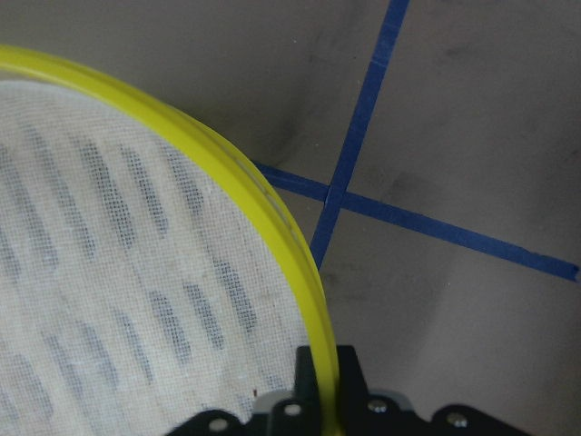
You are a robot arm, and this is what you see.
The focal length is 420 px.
Q1. Please report the distance between the lens and point (542, 16). (in millimetres) Tell me briefly.
A1. I'd estimate 227 millimetres.

Q2. Estimate the camera's range to point (386, 276). (in millimetres) Tell me briefly.
A2. Approximately 246 millimetres.

Q3. Point (35, 411) is less than 100 millimetres from camera, true? Yes or no?
A3. no

Q4. Tell me the distance between the camera and point (290, 178). (in millimetres) Tell me briefly.
A4. About 237 millimetres from the camera.

Q5. please estimate depth for point (89, 149)
(in millimetres) Tell me briefly.
A5. Roughly 136 millimetres from the viewpoint.

